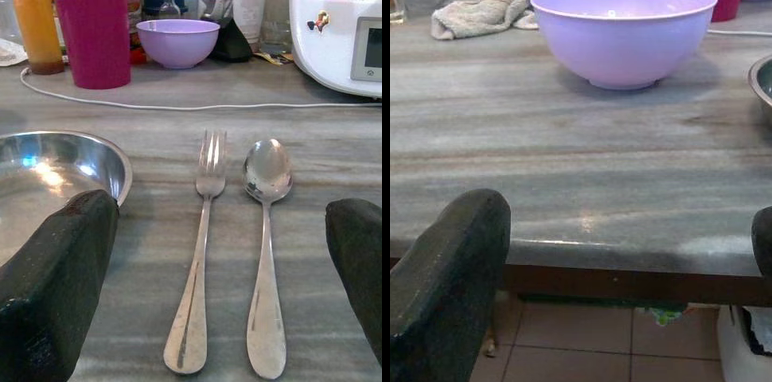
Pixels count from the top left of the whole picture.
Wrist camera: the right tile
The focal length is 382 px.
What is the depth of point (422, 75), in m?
0.34
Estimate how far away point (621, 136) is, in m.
0.24
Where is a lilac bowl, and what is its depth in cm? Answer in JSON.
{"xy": [623, 29], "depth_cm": 23.7}
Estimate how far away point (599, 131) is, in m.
0.25
